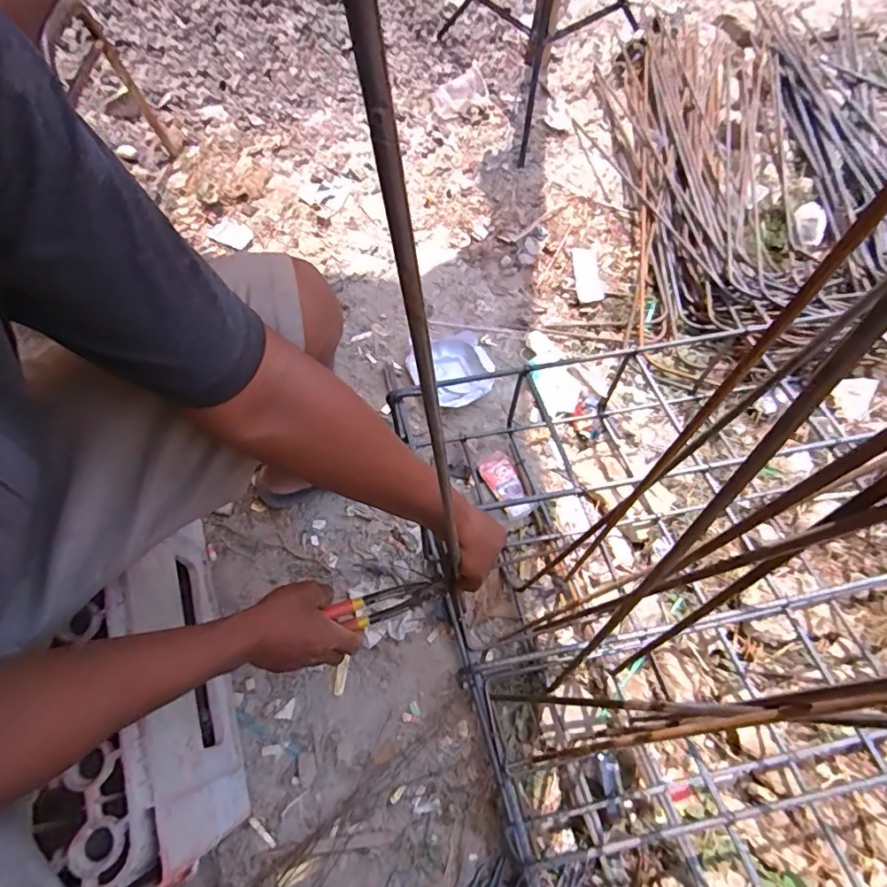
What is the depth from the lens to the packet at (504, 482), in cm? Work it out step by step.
Edges: (487, 456), (525, 518)
Real size across the view ≈ 12.8 cm
Apparent size = √((525 − 487)² + (518 − 456)²) = 73 px
Focal length ≈ 510 px
Depth = focal length × real size ÷ apparent size = 510 × 12.8 ÷ 73 = 89.4 cm
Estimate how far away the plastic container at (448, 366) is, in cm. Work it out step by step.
Edges: (415, 384), (482, 347)
Real size across the view ≈ 15.1 cm
Apparent size = √((482 − 415)² + (384 − 347)²) = 77 px
Depth = focal length × real size ÷ apparent size = 510 × 15.1 ÷ 77 = 100.0 cm
